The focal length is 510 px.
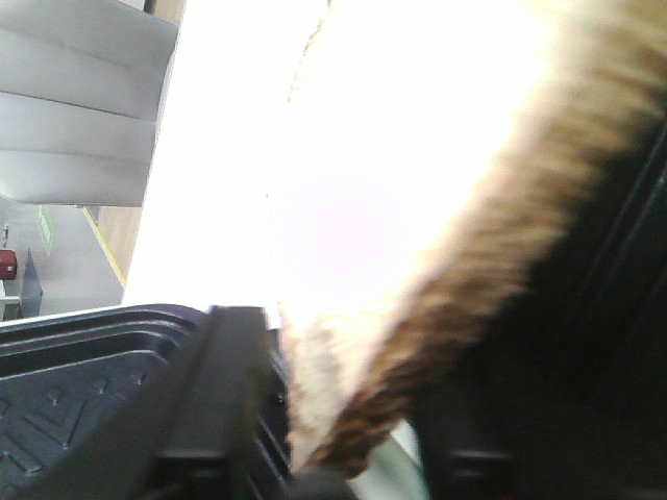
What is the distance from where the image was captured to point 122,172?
1.24 meters

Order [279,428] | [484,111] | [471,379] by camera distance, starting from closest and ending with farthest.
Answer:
[484,111] → [471,379] → [279,428]

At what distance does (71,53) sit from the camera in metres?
1.16

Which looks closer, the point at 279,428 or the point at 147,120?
the point at 279,428

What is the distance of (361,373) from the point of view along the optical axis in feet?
0.26

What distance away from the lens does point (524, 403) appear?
81 mm

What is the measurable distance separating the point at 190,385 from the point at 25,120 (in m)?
1.29

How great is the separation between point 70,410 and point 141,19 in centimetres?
118.6

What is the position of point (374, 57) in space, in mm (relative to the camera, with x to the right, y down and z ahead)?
(6, -25, 74)

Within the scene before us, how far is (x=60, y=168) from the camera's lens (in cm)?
115.9

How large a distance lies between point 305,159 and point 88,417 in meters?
0.11

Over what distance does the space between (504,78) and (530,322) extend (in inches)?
3.16

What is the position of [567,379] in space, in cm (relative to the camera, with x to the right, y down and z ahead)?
(5.3, 3.5, 11.8)

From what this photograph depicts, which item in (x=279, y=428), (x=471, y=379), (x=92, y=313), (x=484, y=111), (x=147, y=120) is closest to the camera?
(x=484, y=111)

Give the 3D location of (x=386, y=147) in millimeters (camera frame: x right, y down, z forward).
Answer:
(7, -12, 74)

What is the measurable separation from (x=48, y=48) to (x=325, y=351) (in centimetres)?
129.5

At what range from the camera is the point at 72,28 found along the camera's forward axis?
111.8cm

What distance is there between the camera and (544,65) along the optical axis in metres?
0.06

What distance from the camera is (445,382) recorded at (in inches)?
3.38

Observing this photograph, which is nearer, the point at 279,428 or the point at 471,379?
the point at 471,379

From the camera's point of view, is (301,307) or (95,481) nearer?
(95,481)

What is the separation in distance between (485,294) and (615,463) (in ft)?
0.09

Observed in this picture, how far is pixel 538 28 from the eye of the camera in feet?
0.20
